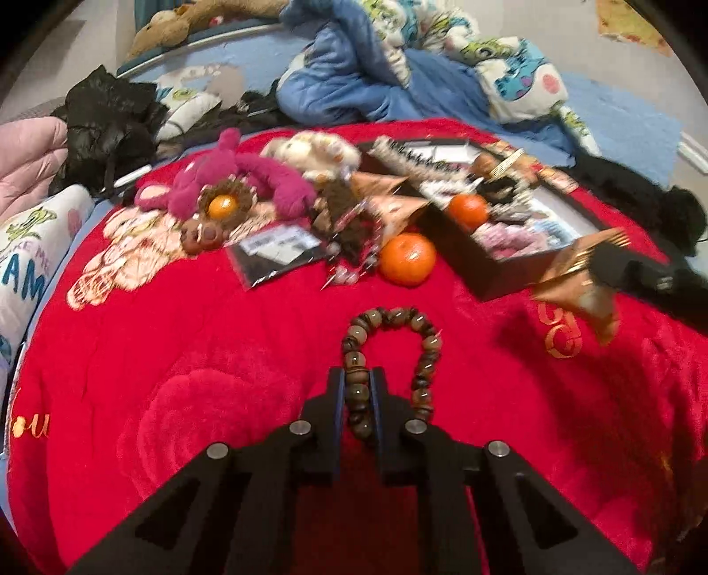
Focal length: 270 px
farther from camera: the white plush at [317, 150] than the loose orange at [407, 259]? Yes.
farther from camera: the spot at [188, 361] than the spot at [266, 449]? Yes.
farther from camera: the pink plush at [252, 180] than the spot at [514, 205]? Yes.
farther from camera: the spot at [420, 274] than the spot at [532, 158]? No.
farther from camera: the black barcode pouch at [277, 249] than the spot at [561, 380]? Yes.
What is the distance between the camera and the spot at [149, 426]? Use a full sentence. The depth of the spot at [149, 426] is 0.109 meters.
